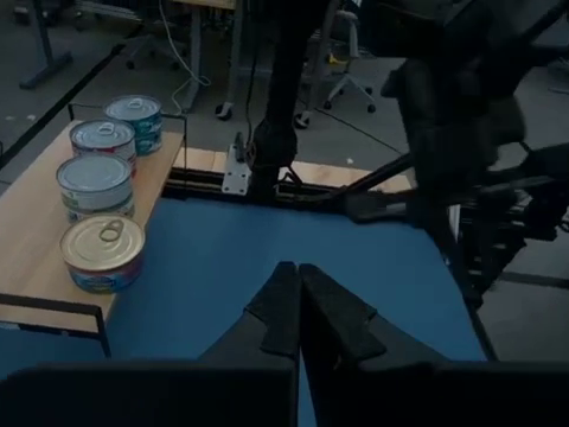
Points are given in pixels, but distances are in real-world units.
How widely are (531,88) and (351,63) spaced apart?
2031 millimetres

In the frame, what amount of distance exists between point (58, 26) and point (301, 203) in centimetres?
411.1

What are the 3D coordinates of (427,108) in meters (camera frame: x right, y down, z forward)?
(0.122, -0.090, 0.336)

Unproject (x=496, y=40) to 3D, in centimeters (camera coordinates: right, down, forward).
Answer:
(15.2, -12.4, 28.3)

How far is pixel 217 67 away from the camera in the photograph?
355.8cm

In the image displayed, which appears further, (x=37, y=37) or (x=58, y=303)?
(x=37, y=37)

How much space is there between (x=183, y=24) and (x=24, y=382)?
3789 millimetres

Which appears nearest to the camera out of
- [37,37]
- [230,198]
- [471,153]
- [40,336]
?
[471,153]

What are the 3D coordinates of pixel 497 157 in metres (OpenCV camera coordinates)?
(0.170, -0.045, 0.314)

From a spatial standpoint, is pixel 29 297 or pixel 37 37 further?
pixel 37 37

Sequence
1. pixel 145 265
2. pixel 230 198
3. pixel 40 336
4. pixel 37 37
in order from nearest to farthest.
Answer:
pixel 40 336, pixel 145 265, pixel 230 198, pixel 37 37

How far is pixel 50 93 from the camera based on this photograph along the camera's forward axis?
2691 millimetres

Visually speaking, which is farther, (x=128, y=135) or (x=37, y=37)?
(x=37, y=37)

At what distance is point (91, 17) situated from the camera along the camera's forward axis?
13.012 feet

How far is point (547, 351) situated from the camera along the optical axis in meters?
1.704

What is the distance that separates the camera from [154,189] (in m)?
0.547

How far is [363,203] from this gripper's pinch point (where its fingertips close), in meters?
0.256

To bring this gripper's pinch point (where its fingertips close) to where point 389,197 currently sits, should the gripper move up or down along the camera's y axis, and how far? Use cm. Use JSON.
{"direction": "up", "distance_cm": 3.4}

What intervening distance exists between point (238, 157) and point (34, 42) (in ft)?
11.593

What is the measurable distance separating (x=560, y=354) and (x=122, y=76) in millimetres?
3355

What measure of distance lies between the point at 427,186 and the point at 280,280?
0.267 m

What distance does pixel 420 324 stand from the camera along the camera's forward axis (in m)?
0.624

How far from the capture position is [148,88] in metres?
2.991

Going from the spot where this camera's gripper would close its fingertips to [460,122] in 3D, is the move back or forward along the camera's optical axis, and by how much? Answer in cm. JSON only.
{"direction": "forward", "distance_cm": 20.9}

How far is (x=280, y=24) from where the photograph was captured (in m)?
0.571

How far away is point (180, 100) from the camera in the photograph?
2.930m

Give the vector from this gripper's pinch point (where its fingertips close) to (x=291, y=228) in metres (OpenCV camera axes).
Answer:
(0.007, 0.009, 0.642)
